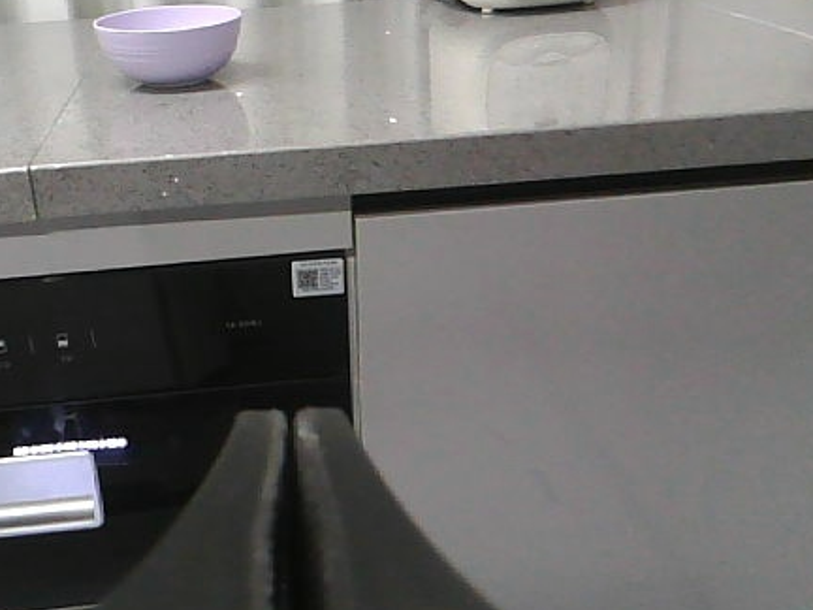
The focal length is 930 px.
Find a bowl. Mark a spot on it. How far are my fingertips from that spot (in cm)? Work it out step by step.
Where the fingertips would meet: pixel (294, 476), depth ≈ 12.0 cm
Bowl: pixel (162, 44), depth ≈ 79.4 cm
Forward = object depth − fingertip depth = 79.4 − 12.0 = 67.4 cm
Right of the fingertips ≈ -11.1 cm
Down from the fingertips ≈ -20.0 cm
Distance = √(forward² + right² + down²) = √(67.4² + (-11.1)² + (-20.0)²) = 71.2 cm
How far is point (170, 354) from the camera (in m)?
0.733
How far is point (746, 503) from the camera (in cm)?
84.0
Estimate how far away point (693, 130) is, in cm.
67.7
